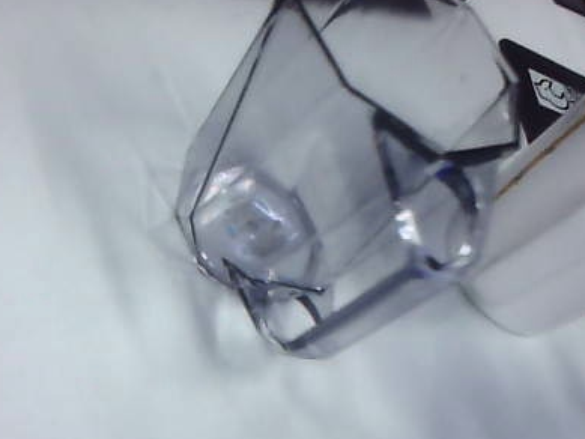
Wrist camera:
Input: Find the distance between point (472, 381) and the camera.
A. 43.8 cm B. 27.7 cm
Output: B
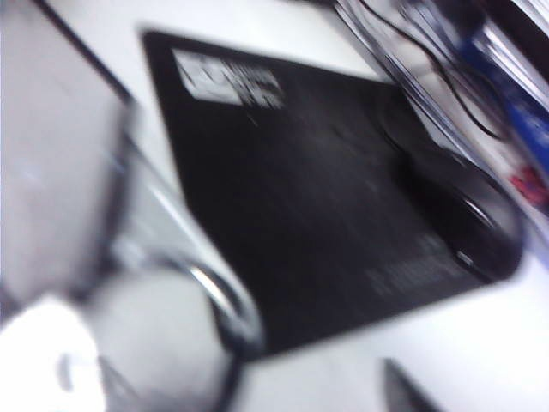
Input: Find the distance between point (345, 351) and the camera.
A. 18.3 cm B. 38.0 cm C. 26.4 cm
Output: A
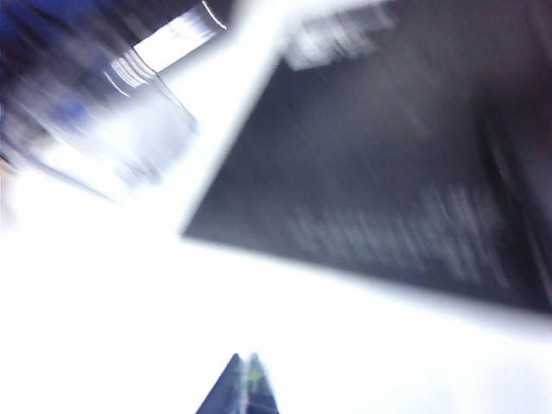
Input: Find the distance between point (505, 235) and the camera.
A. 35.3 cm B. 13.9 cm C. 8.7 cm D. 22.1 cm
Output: B
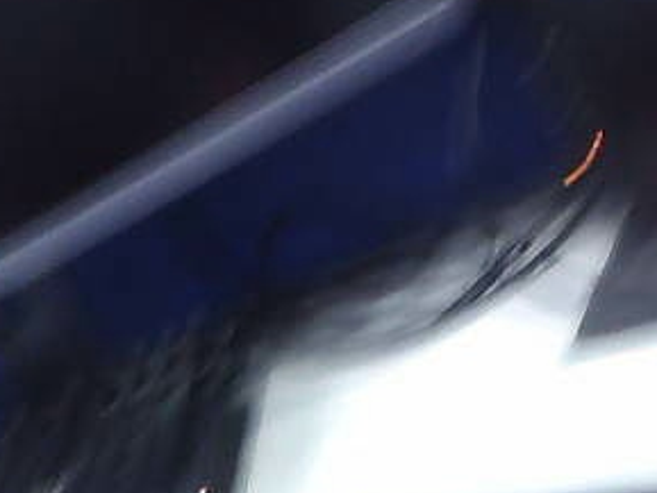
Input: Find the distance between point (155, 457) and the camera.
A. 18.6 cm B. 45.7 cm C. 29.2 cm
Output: B
